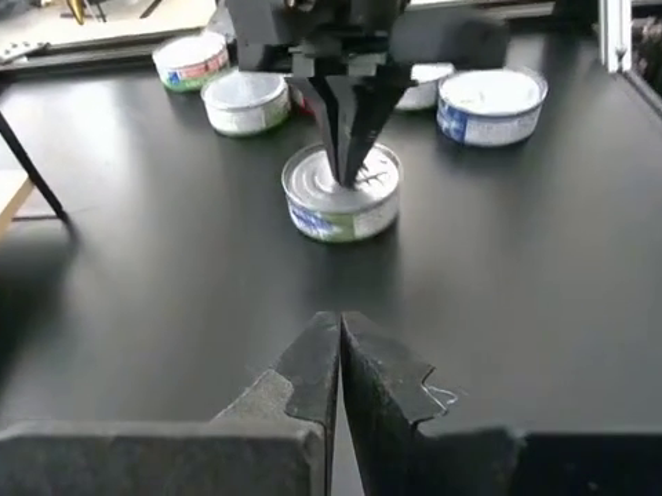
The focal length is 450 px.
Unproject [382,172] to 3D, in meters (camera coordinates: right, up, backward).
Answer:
(0.037, 0.054, -0.328)

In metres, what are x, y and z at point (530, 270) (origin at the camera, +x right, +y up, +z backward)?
(0.126, -0.014, -0.294)

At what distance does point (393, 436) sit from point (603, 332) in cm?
24.3

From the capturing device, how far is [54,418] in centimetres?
24.5

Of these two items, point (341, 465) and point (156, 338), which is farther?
point (156, 338)

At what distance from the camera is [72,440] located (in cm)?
3.3

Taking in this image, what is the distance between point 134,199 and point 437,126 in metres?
0.276

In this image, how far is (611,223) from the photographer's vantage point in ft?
1.033

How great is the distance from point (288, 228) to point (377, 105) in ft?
0.354

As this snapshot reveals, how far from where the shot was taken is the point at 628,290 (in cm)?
27.9

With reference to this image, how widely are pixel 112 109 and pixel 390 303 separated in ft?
1.310

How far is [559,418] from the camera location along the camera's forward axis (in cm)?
23.0

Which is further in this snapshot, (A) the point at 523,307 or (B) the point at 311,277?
(B) the point at 311,277

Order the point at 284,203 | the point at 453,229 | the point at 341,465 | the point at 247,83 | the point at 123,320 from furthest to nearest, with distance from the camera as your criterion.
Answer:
the point at 247,83
the point at 284,203
the point at 453,229
the point at 123,320
the point at 341,465

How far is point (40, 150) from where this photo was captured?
0.441 meters

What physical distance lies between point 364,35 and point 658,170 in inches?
9.70

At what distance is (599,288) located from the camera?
0.280 metres

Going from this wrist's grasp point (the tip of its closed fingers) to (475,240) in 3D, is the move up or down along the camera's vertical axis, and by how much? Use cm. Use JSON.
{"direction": "up", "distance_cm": 2.5}

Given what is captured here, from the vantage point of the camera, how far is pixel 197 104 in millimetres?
478

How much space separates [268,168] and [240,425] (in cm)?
36.6

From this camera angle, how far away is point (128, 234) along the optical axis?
1.131ft

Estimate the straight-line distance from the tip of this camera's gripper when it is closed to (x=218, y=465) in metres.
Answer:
0.076

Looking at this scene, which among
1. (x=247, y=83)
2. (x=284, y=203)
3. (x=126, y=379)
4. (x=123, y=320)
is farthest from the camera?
(x=247, y=83)

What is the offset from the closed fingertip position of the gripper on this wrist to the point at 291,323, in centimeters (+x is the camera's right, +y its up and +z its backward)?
(-2.7, -2.7, -16.9)

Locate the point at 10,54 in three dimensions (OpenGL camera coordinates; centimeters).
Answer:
(-44.8, 27.1, -58.8)

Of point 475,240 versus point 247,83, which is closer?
point 475,240

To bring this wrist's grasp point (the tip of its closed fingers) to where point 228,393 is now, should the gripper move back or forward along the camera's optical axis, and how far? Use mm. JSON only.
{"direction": "forward", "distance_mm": 140}
